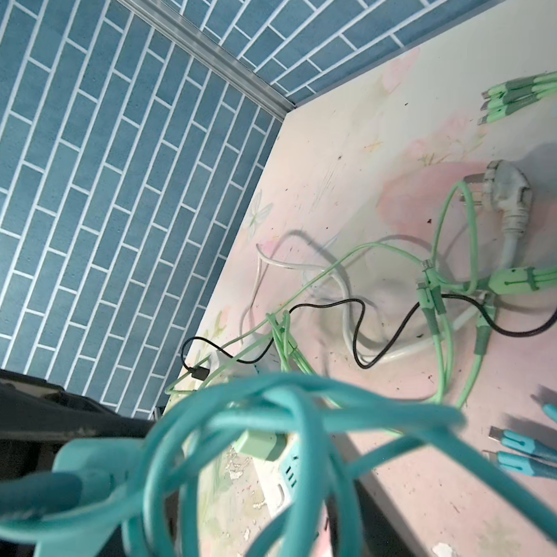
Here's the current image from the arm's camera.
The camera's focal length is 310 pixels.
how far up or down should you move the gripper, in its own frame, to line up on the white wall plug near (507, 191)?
50 mm up.

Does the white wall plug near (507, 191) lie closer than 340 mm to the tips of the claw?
Yes.

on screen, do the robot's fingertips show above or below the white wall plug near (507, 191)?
Below.

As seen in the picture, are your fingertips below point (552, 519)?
No.

